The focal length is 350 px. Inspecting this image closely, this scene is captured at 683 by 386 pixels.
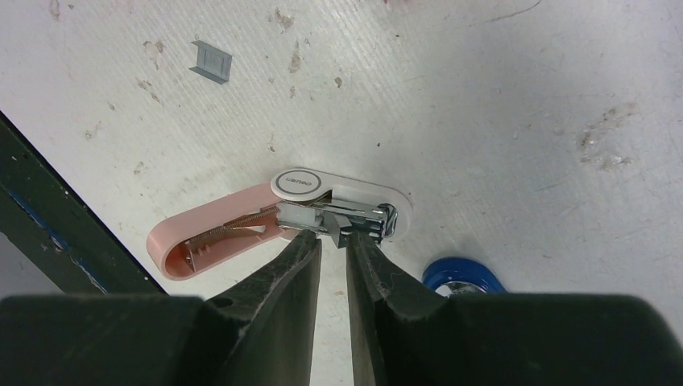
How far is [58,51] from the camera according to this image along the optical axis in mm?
189

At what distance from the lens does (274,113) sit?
0.539 feet

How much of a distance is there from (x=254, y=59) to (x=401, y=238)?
109 mm

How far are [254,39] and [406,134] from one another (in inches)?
3.02

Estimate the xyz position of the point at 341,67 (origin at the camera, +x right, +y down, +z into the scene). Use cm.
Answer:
(0.1, -5.1, 14.3)

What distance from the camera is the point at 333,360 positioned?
25.4 centimetres

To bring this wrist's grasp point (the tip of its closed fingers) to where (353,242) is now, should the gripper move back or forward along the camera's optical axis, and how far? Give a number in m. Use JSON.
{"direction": "back", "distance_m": 0.027}

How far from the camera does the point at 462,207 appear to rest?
0.16m

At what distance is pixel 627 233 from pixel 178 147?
0.22m

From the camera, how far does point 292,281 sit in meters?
0.09

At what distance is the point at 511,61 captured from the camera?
122 mm

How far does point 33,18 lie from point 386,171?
0.661 ft

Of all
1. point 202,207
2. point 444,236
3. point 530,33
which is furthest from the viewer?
point 444,236

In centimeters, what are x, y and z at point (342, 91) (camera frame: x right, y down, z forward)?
(0.2, -4.3, 14.8)

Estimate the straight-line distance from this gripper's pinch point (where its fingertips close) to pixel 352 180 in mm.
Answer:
31

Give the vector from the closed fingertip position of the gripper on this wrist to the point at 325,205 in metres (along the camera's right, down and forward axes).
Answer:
(-0.003, -0.012, 0.013)

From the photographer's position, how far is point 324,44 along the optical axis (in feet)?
0.46

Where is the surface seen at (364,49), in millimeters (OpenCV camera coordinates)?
(10, -56, 136)

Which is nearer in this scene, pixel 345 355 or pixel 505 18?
pixel 505 18

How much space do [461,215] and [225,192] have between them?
5.07 inches

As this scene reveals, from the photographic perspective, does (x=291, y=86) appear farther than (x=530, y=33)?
Yes

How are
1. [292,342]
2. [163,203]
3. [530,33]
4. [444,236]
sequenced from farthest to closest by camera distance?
[163,203]
[444,236]
[530,33]
[292,342]

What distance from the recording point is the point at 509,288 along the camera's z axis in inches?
6.75

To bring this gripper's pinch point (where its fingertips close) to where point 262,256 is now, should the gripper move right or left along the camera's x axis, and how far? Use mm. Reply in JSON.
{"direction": "left", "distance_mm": 45}

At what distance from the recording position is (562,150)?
13.2 cm

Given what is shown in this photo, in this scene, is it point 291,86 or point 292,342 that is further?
point 291,86
